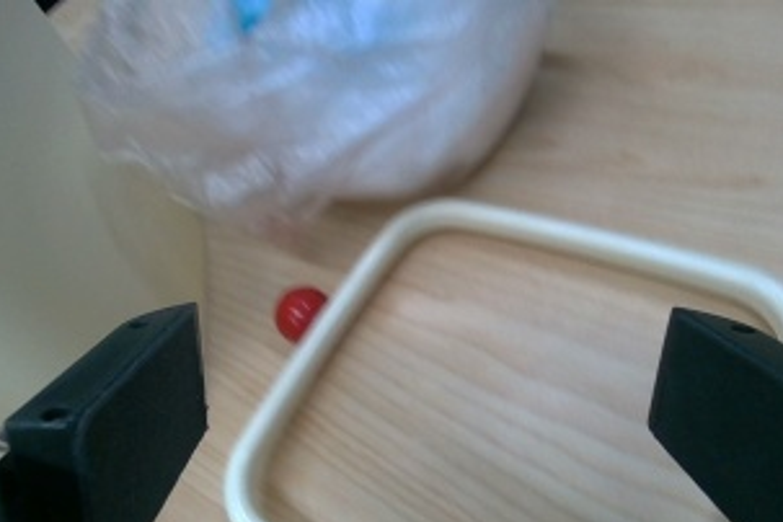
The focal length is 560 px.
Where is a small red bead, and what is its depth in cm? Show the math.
Pixel: (301, 311)
Opposite edges: (280, 332), (311, 287)
Size in pixels = sqrt((311 - 280)^2 + (332 - 287)^2) = 55 px
True size: about 2.3 cm
Depth = focal length * true size / size in pixels = 560 * 2.3 / 55 = 23.4 cm
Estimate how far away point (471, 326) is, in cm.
22.6
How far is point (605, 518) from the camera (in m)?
0.17
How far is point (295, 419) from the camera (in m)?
0.23
